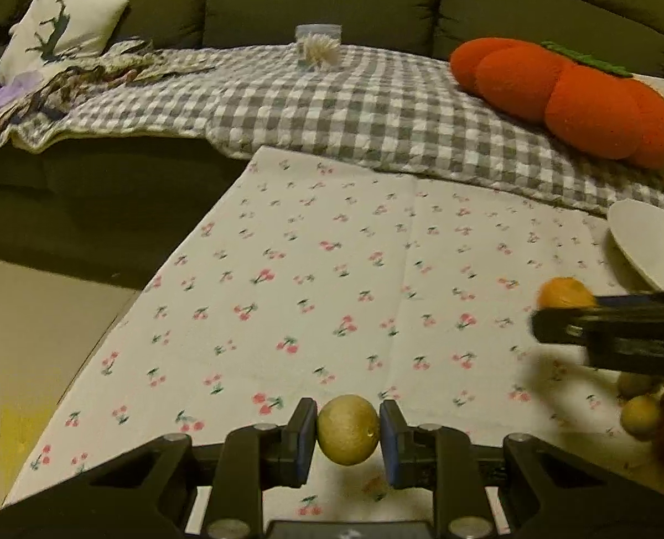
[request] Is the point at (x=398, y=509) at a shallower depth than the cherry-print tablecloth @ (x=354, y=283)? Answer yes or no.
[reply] Yes
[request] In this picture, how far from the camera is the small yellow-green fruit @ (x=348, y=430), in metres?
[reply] 0.130 metres
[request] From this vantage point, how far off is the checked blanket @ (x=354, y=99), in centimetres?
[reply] 46.5 centimetres
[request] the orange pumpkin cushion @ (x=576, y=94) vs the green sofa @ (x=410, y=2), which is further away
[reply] The green sofa
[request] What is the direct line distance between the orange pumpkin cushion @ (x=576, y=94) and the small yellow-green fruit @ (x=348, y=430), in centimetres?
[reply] 45.4 centimetres
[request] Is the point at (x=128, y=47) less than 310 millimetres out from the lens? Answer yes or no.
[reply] No
